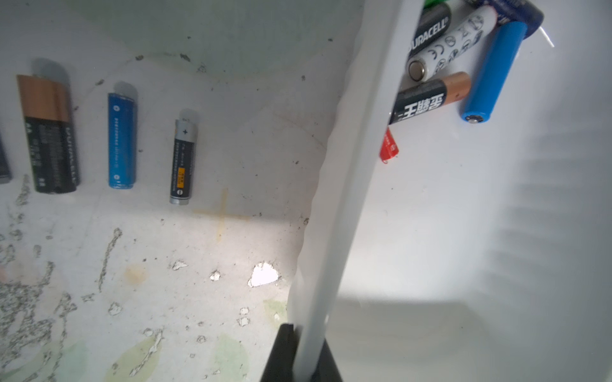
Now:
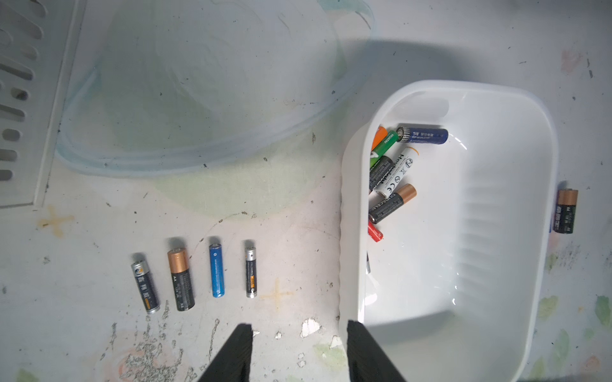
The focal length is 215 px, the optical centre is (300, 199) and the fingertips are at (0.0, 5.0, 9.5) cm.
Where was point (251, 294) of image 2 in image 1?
[176, 199]
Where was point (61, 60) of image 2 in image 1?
out of view
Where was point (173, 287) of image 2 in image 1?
[28, 145]
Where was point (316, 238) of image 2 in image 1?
[298, 142]
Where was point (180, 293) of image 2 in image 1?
[39, 158]
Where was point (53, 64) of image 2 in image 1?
out of view
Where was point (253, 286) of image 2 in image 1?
[183, 188]
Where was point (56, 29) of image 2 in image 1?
out of view
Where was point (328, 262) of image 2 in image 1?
[308, 185]
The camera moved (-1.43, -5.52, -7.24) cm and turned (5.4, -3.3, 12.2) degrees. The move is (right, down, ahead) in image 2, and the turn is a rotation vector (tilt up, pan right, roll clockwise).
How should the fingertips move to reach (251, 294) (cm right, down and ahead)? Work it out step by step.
Same point in image 1: (176, 199)
Lens distortion: small
Without the rotation = (176, 199) rotated by (-5.4, 3.3, -12.2) degrees = (196, 243)
Parallax in x = 196 - 251 = -55 px
Pixels from centre = 196 - 300 = -104 px
Depth = (focal length * move right - pixels from centre * move ahead) / parallax = (215 * (-1.43) - (-104) * (-7.24)) / (-55) = (-307.45 - 752.96) / (-55) = -1060.41 / (-55) = 19.3 cm
Right of the camera: about -4.4 cm
Down from the camera: about 8.0 cm
Offset = (right, down, depth) - fingertips = (-4.4, 8.0, 19.3) - (0.0, 5.0, 9.5) = (-4.4, 3.0, 9.8) cm
Is that point where the fingertips would close? no
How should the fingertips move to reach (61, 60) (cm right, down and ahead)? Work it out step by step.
Same point in image 1: out of view, so can't triangulate
Depth: about 14.9 cm
Right of the camera: about -16.7 cm
Down from the camera: about -9.1 cm
Offset = (right, down, depth) - fingertips = (-16.7, -9.1, 14.9) - (0.0, 5.0, 9.5) = (-16.7, -14.1, 5.4) cm
Is that point where the fingertips would close? no
